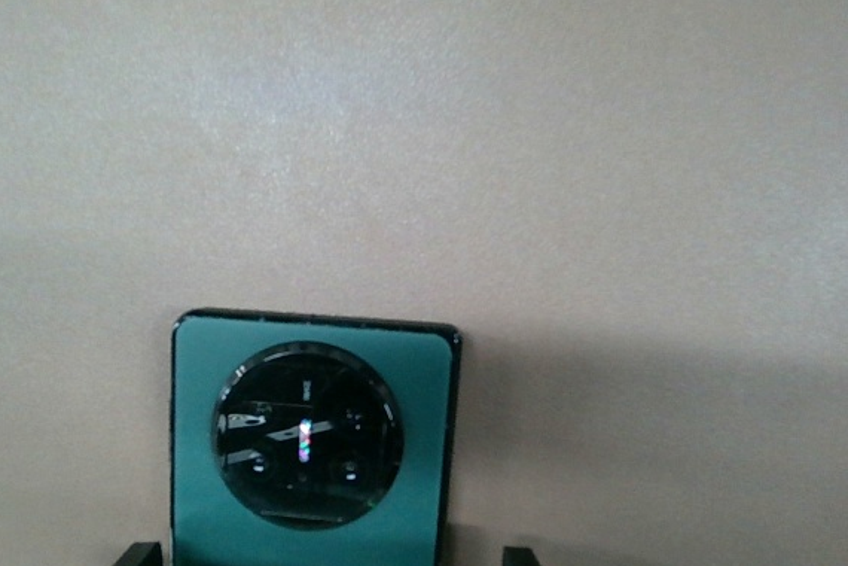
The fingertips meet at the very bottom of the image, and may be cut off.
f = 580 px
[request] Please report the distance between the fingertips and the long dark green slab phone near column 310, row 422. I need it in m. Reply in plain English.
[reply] Measured from the fingertips, the long dark green slab phone near column 310, row 422 is 0.050 meters away.
